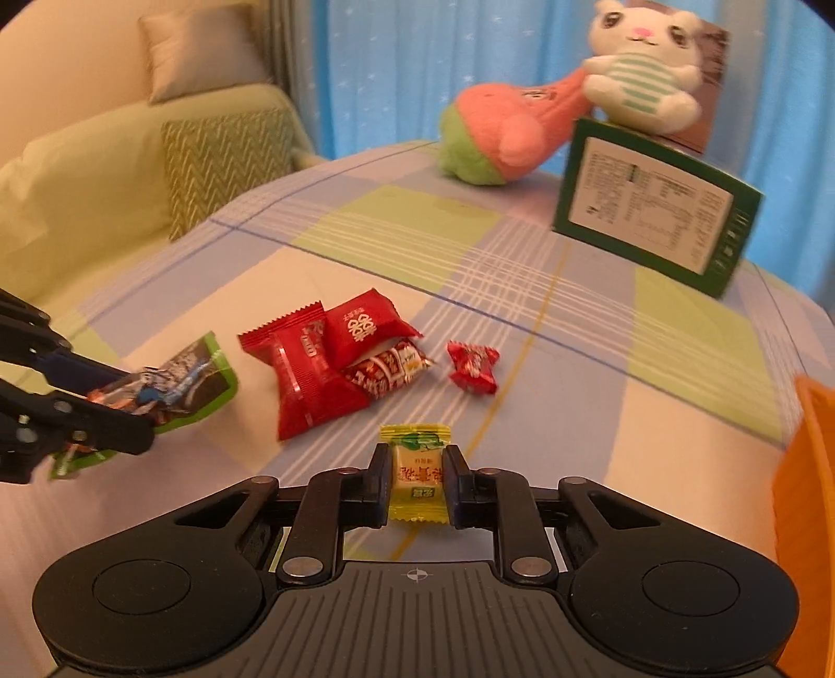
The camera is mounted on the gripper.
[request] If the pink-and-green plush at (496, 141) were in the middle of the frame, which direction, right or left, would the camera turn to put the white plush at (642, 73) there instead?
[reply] right
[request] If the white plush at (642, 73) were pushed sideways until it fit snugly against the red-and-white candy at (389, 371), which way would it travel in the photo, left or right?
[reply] left
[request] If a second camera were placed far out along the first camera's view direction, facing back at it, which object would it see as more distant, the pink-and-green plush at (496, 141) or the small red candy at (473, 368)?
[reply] the small red candy
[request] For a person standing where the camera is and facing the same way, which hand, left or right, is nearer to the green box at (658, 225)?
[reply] right
